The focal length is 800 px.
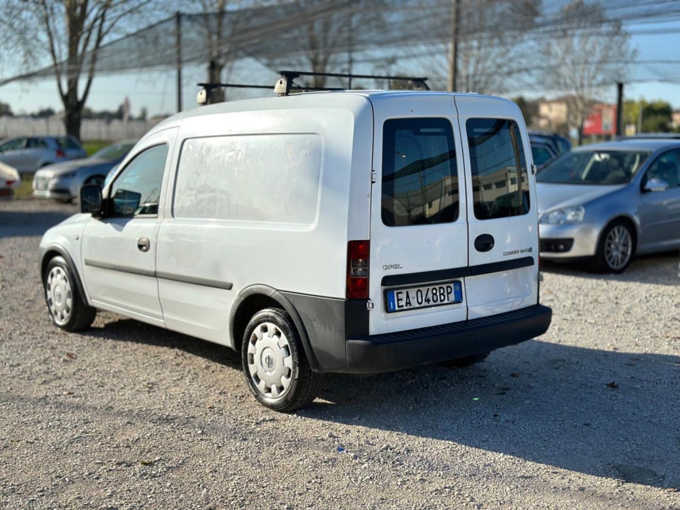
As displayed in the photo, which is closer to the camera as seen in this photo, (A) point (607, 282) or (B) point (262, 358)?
(B) point (262, 358)

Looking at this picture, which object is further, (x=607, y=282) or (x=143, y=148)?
(x=607, y=282)

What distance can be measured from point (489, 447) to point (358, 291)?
115 centimetres

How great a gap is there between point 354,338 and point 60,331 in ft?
12.2

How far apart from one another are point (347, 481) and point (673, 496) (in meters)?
1.59

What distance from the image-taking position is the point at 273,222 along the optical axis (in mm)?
4992

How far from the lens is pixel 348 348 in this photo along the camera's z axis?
458cm

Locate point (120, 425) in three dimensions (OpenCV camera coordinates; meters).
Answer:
(-1.31, 1.02, 4.81)

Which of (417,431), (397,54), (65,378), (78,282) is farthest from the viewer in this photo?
(397,54)

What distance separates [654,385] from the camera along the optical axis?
5.69 metres

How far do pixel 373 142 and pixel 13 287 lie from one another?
622 cm

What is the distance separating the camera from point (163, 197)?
592 centimetres

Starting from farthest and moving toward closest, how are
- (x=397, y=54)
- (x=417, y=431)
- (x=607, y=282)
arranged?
(x=397, y=54)
(x=607, y=282)
(x=417, y=431)

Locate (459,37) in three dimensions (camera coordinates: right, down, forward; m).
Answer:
(2.63, -4.79, 17.77)

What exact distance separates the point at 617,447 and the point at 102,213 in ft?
14.2

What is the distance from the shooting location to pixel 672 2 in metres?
12.9

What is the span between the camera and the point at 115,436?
4.63 meters

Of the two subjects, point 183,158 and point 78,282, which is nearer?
point 183,158

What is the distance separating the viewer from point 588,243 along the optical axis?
9.68 meters

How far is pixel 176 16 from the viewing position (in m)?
21.5

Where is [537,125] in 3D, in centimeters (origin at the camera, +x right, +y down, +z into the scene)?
(1489, -973, 6053)

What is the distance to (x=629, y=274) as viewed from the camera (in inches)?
393

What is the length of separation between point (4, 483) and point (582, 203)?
25.2ft
